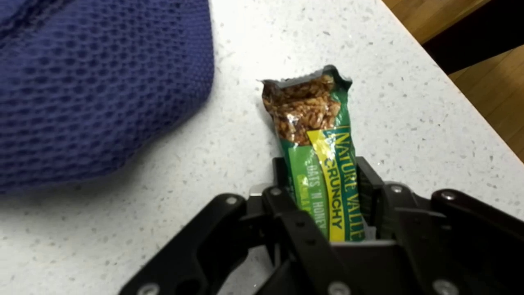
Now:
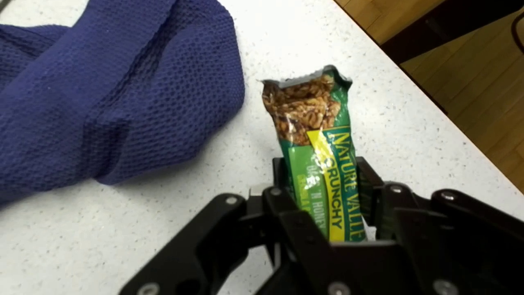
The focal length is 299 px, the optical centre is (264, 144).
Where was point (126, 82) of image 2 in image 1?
[8, 33]
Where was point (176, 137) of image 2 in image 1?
[79, 130]
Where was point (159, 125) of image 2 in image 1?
[46, 106]
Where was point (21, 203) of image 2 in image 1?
out of view
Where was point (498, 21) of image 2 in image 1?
[480, 68]
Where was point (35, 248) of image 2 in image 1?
out of view
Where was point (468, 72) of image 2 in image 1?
hidden
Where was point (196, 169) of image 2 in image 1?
[125, 193]
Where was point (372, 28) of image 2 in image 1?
hidden
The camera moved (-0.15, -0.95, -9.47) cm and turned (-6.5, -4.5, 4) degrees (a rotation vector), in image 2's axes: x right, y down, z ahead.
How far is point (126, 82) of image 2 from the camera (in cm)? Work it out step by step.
In image 1: (8, 33)
Lens distortion: small
Without the rotation = (8, 33) rotated by (6.5, 4.5, -4) degrees = (28, 19)
Disparity in x = 28 − 126 = -98 px
Pixels from centre = 28 − 264 = -236 px
Depth = (focal length × move right − pixels from centre × move ahead) ÷ disparity = (299 × (-0.15) − (-236) × (-9.47)) ÷ (-98) = (-44.85 − 2234.92) ÷ (-98) = -2279.77 ÷ (-98) = 23.3 cm
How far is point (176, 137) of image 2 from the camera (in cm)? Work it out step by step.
In image 1: (79, 130)
Lens distortion: small
Without the rotation = (79, 130) rotated by (6.5, 4.5, -4) degrees = (107, 109)
Disparity in x = 107 − 176 = -69 px
Pixels from centre = 107 − 264 = -157 px
Depth = (focal length × move right − pixels from centre × move ahead) ÷ disparity = (299 × (-0.15) − (-157) × (-9.47)) ÷ (-69) = (-44.85 − 1486.79) ÷ (-69) = -1531.64 ÷ (-69) = 22.2 cm
